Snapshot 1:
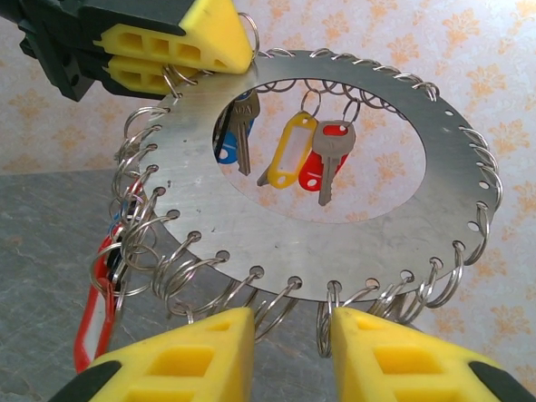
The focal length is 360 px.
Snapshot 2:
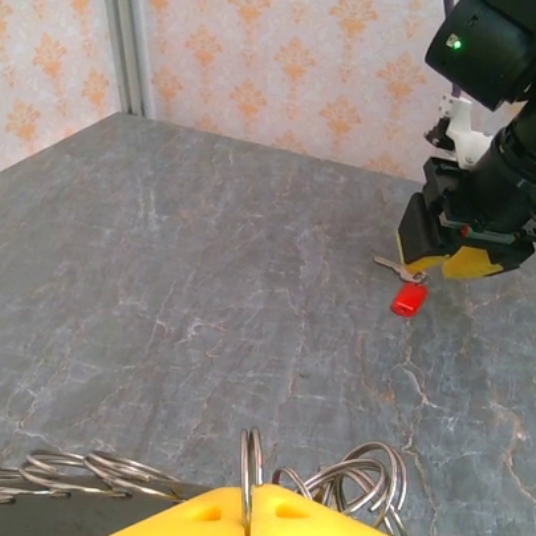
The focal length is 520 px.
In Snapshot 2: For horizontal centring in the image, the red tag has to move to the left.
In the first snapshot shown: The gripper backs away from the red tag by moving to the right.
